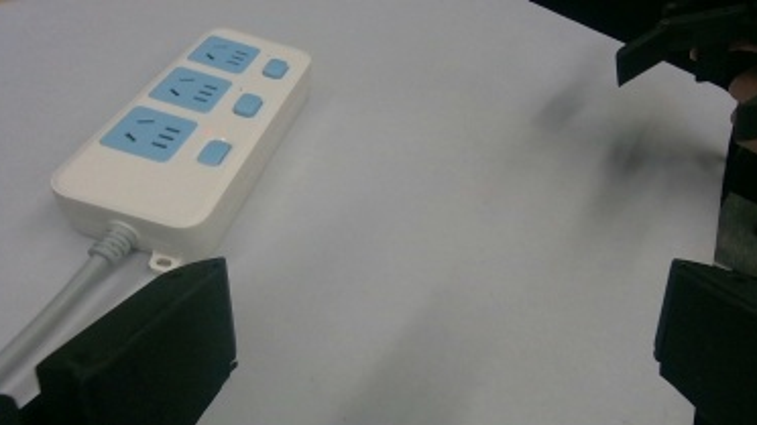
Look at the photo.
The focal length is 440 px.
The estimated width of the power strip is 73 millimetres.
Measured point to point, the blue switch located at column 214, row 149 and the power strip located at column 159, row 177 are 31 millimetres apart.
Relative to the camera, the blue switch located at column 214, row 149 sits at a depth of 222 millimetres.
